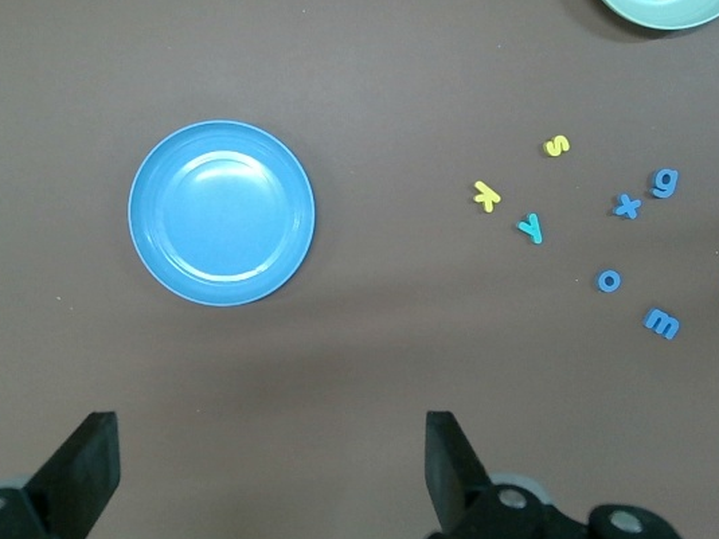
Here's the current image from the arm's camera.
* **width of the empty blue plate in scene:** 19.8 cm
* **lens-to-empty blue plate distance:** 56.9 cm
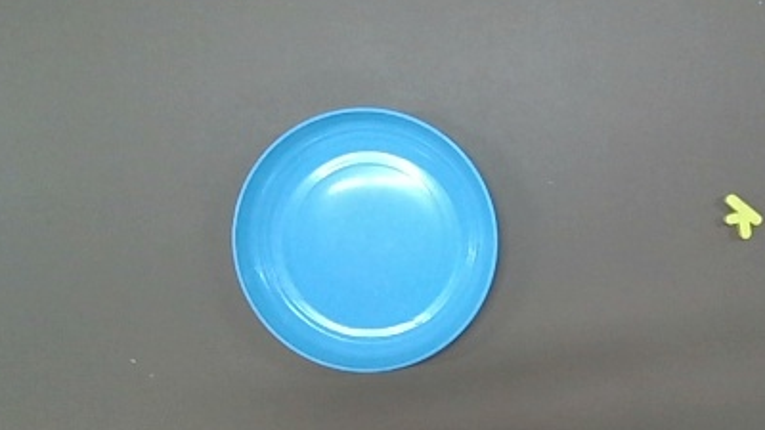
* **width of the blue plate in scene:** 19.8 cm
* **lens-to-blue plate distance:** 56.9 cm
